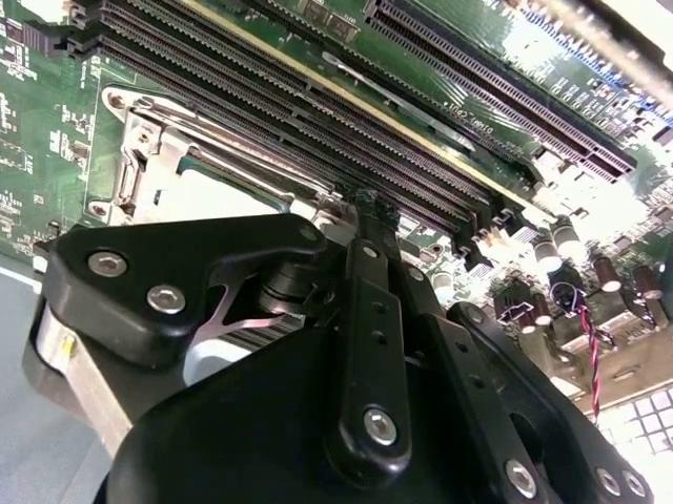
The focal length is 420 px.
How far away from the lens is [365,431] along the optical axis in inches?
2.38

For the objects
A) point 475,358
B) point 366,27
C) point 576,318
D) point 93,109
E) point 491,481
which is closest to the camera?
point 491,481

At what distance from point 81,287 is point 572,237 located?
146 millimetres

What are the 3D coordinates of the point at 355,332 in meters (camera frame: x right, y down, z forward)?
(0.004, 0.016, 0.080)

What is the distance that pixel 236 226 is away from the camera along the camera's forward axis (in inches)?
3.97

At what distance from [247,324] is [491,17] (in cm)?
10.1

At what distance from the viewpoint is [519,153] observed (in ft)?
0.436

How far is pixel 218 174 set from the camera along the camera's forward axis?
0.148 meters

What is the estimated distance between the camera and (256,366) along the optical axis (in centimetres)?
7.2

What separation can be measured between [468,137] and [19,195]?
0.182 meters

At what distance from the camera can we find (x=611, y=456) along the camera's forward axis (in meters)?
0.083

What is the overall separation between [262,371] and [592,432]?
0.233 feet

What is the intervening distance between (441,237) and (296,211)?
0.057 metres

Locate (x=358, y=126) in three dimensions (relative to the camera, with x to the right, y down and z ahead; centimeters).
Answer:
(0.7, -3.8, 13.0)

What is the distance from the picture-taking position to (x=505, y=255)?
0.139 m

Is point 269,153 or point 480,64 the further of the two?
point 269,153

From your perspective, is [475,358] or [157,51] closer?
[475,358]

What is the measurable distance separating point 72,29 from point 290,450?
0.122m

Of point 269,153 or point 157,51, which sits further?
point 269,153

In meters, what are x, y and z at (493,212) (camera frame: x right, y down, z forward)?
(0.052, -0.012, 0.135)

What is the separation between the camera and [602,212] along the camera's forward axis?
14.3 centimetres

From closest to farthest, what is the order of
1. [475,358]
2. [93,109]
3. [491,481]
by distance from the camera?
[491,481] < [475,358] < [93,109]

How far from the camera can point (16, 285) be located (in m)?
0.201
